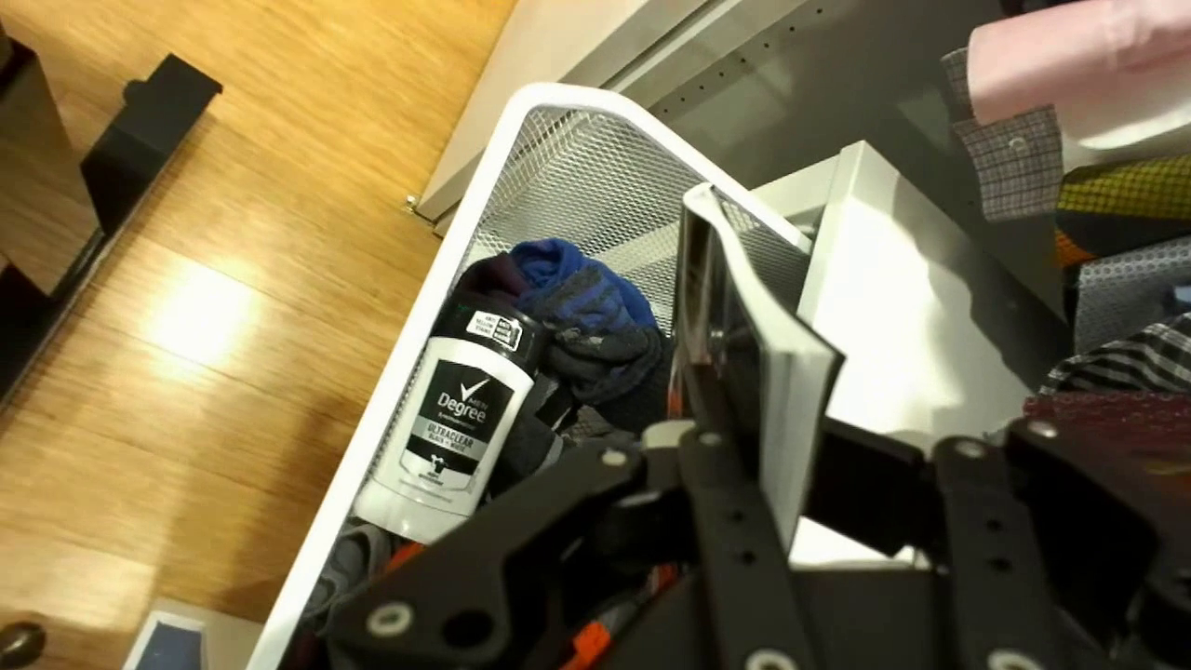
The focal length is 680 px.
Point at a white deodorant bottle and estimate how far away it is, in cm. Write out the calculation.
Pixel: (486, 345)
Opposite edges: (402, 535), (506, 304)
Size in pixels = sqrt((506 - 402)**2 + (535 - 304)**2) = 253 px
Physical size ~ 14.5 cm
Depth = focal length * physical size / size in pixels = 680 * 14.5 / 253 = 39.0 cm
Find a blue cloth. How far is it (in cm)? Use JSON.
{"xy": [547, 259], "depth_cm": 47.6}
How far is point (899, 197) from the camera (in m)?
0.43
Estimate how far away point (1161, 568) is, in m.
0.09
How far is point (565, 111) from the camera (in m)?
0.38
